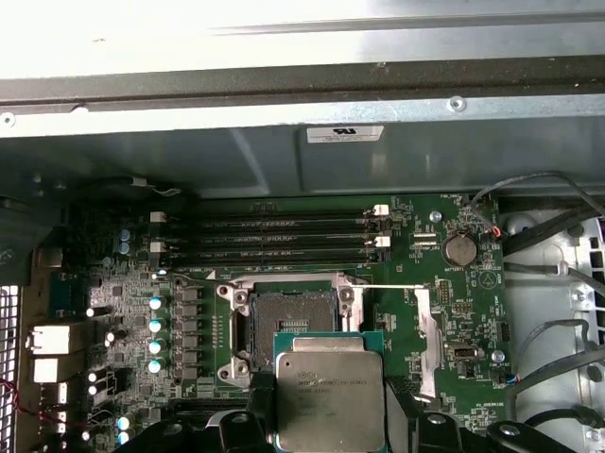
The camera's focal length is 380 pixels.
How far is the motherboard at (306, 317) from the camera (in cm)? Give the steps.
True span ≈ 27.9 cm
Edges: (94, 328), (505, 307)
Apparent span = √((505 − 94)² + (328 − 307)²) = 412 px
Depth = focal length × true span ÷ apparent span = 380 × 27.9 ÷ 412 = 25.7 cm
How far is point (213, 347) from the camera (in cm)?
25.1
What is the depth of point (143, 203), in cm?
26.4
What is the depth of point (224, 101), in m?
0.114
